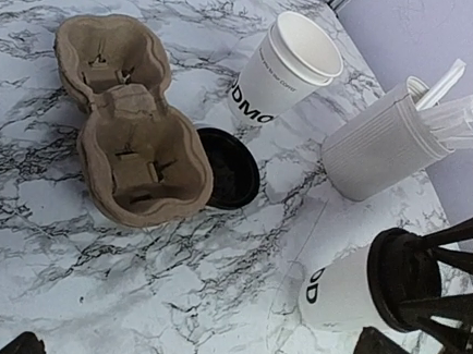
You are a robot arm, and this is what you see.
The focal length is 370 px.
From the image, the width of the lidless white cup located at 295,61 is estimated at 7 centimetres.
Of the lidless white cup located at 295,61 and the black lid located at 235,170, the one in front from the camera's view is the lidless white cup.
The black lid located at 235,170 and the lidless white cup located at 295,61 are 13 centimetres apart.
